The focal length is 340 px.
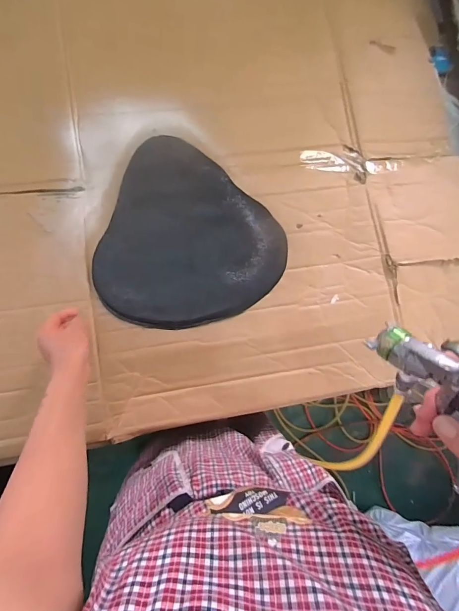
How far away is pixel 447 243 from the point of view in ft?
2.194

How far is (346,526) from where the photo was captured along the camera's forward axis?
0.974ft

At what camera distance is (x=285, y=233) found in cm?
64.0

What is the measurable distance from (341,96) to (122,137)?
17.95 inches

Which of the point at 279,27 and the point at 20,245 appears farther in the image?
the point at 279,27

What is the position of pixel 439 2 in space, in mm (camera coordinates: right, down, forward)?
(522, -753, 843)

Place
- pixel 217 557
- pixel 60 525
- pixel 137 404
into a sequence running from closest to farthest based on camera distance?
pixel 217 557
pixel 60 525
pixel 137 404

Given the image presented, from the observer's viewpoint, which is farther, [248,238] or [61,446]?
[248,238]

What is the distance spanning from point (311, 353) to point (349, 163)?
0.394 m

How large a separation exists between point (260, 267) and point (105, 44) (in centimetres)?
54.1

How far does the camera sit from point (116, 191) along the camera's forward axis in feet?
2.104

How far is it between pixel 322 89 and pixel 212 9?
283 millimetres

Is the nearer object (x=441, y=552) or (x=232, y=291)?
(x=232, y=291)

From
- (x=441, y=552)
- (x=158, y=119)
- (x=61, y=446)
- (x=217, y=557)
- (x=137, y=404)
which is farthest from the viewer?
(x=441, y=552)

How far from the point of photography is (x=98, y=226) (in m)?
0.628

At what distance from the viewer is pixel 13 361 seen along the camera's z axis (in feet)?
1.906

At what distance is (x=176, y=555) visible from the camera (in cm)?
25.8

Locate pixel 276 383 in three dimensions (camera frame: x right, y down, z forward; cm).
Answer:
(8.8, 14.6, 63.0)

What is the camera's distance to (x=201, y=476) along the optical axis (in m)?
0.450

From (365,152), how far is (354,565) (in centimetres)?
70.2

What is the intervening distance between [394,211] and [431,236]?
0.292 ft

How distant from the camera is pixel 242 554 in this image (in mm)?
259

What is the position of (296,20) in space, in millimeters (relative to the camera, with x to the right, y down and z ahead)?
(141, -597, 712)
